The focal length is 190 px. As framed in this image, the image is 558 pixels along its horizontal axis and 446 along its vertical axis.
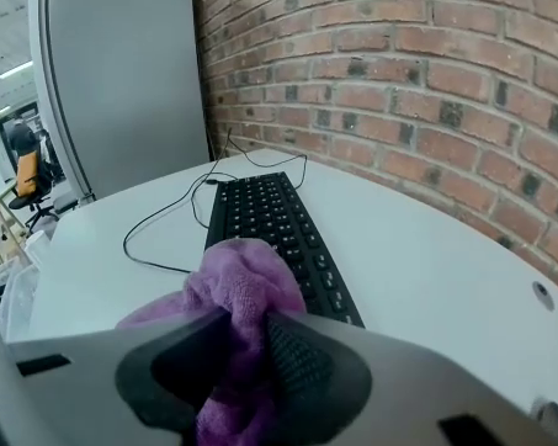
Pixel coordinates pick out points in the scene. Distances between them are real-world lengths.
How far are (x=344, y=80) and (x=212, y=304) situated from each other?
1.518ft

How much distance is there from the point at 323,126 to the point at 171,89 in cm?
54.6

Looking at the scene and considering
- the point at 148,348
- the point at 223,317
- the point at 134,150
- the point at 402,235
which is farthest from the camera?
the point at 134,150

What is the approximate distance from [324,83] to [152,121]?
1.871ft

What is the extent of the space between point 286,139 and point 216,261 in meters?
0.495

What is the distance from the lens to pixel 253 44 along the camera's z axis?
422 mm

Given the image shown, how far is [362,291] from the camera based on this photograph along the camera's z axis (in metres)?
0.178

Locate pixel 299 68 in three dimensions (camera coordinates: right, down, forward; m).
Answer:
(0.064, -0.381, 0.382)

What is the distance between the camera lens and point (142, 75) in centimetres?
40.7

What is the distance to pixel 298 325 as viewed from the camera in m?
0.084

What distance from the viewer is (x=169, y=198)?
312mm

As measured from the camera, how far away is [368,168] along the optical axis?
0.397m

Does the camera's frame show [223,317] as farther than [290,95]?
No

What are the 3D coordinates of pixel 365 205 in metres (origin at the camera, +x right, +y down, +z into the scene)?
(0.150, -0.030, 0.314)

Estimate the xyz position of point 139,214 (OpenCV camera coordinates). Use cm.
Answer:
(-23.9, -1.3, 26.7)

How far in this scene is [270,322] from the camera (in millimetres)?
97

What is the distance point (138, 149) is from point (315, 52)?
0.629 meters

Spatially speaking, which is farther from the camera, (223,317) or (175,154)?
(175,154)

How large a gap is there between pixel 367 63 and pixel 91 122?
0.766 metres

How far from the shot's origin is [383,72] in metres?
0.277

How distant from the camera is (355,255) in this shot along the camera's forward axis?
218mm

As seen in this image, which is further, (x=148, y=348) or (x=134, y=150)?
(x=134, y=150)

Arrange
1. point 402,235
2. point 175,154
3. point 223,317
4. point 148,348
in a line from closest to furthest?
point 148,348 < point 223,317 < point 402,235 < point 175,154
